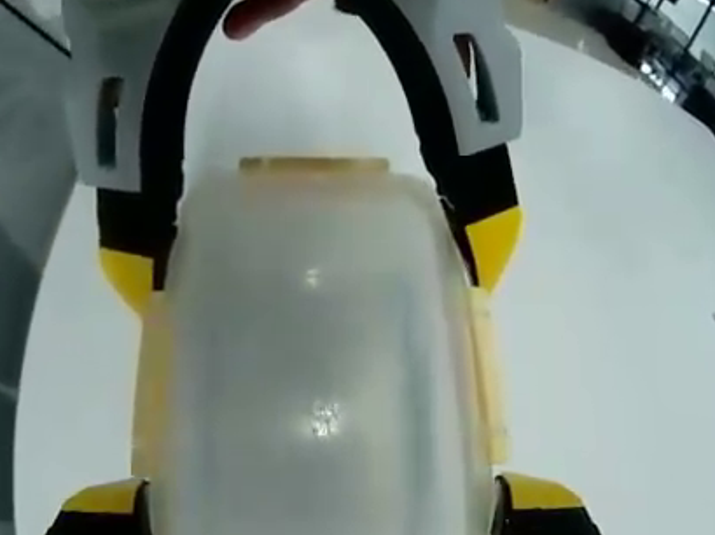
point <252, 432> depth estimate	5.8 inches
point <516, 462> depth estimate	6.5 inches
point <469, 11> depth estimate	2.8 inches
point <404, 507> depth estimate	5.4 inches
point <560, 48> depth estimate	18.9 inches
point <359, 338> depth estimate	6.9 inches
